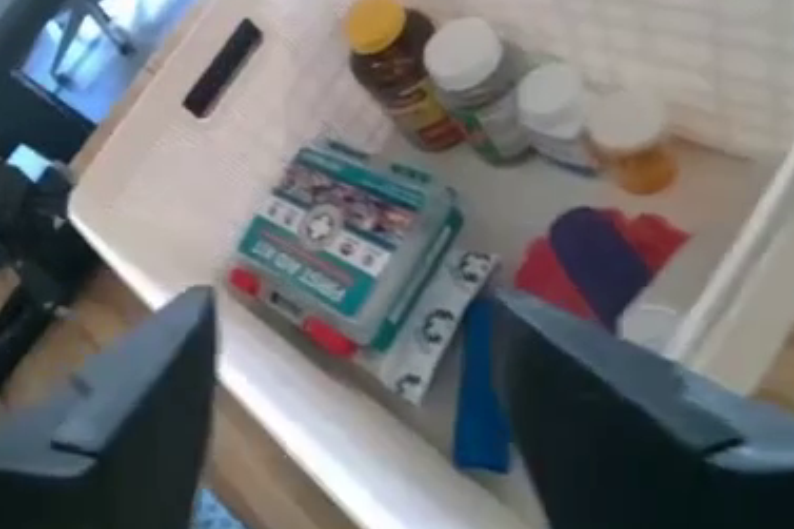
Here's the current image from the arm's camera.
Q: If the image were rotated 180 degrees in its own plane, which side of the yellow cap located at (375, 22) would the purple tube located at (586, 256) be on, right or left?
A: Left
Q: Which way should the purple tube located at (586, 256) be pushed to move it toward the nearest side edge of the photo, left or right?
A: Right
